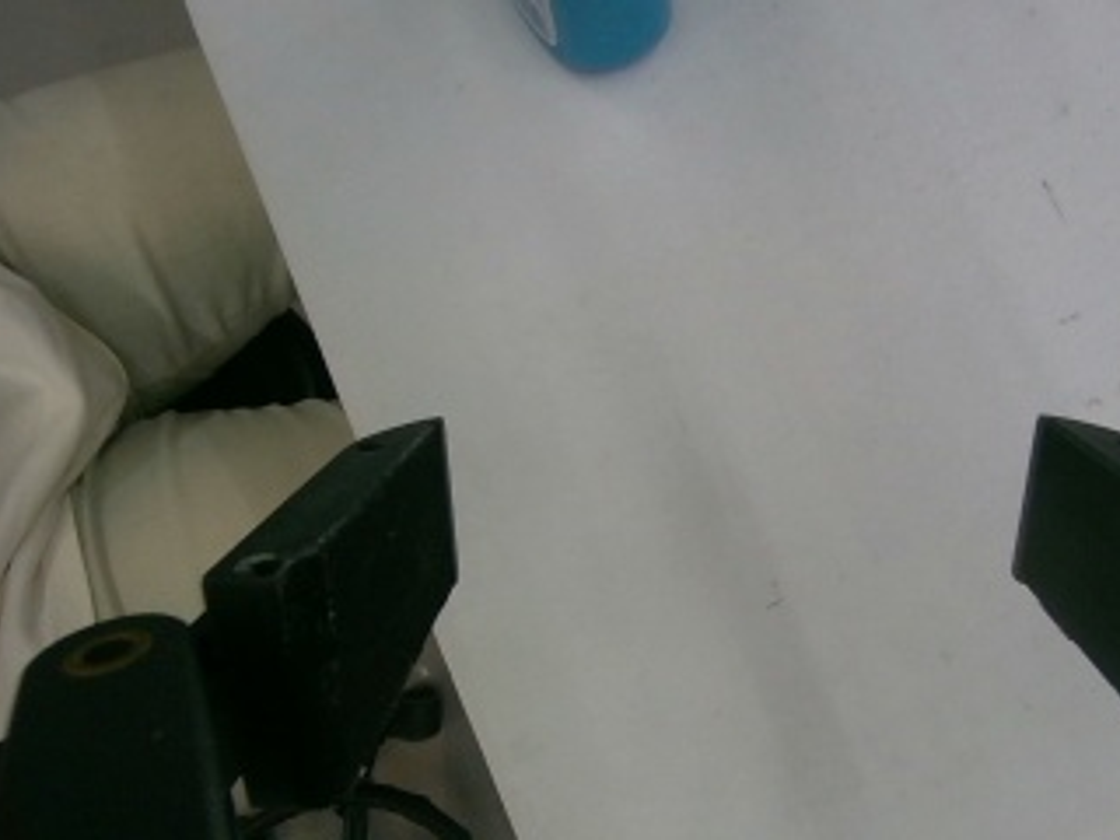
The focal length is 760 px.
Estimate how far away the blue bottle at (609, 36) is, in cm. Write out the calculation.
Physical size ~ 4.0 cm
Edges: (537, 36), (659, 36)
Size in pixels = 659 - 537 = 122 px
Distance = focal length * physical size / size in pixels = 760 * 4.0 / 122 = 24.9 cm
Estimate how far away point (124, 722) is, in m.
0.054
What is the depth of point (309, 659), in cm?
6.8
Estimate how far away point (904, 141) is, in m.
0.252
